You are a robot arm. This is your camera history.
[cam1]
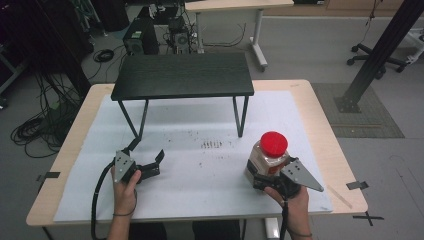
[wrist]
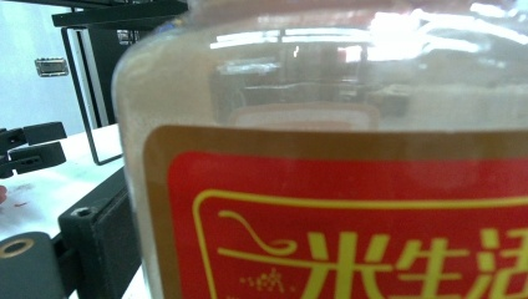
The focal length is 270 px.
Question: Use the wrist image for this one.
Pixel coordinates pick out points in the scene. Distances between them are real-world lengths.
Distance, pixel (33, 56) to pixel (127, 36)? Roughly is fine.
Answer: around 0.6 m

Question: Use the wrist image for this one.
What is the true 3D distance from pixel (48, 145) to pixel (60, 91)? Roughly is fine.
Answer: around 1.7 m

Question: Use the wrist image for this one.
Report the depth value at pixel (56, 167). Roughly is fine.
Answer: around 0.4 m

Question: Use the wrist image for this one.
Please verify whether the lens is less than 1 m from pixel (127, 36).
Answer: no

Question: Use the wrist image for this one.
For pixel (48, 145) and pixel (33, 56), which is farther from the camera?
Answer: pixel (33, 56)

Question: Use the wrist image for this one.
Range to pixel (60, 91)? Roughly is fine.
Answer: around 1.6 m

